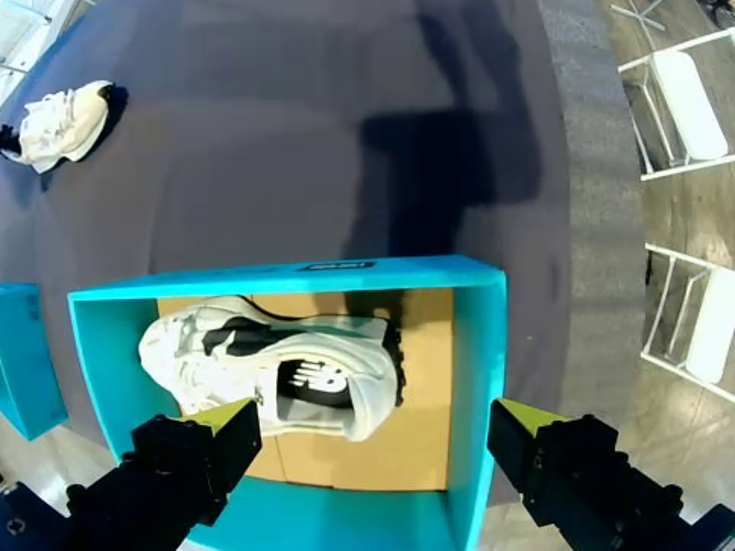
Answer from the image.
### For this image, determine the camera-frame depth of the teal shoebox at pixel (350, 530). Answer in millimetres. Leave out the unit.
277

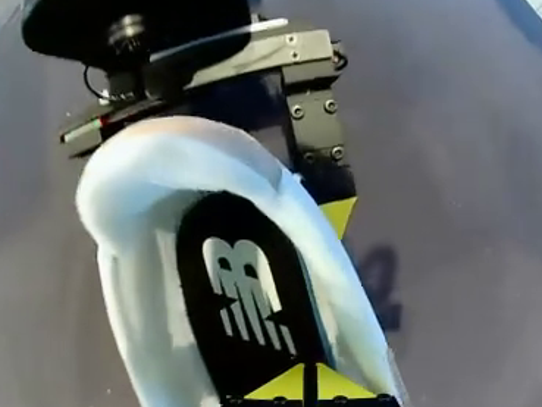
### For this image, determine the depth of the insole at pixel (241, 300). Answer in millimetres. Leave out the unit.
124

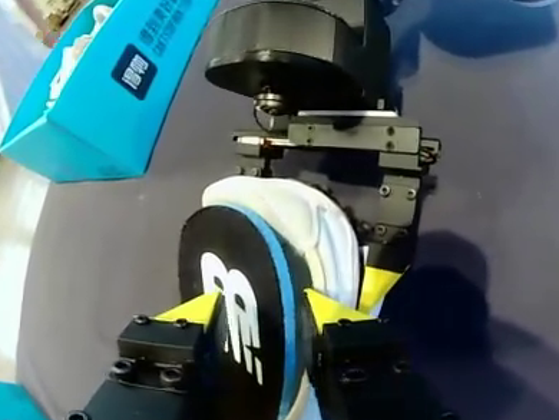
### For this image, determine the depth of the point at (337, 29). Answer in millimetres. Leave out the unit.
103

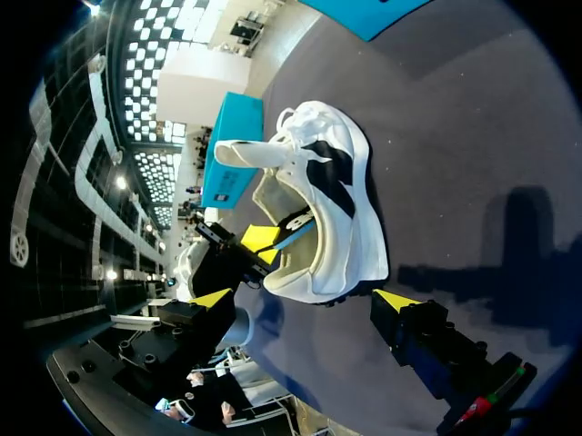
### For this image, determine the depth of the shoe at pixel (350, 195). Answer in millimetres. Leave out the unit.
197

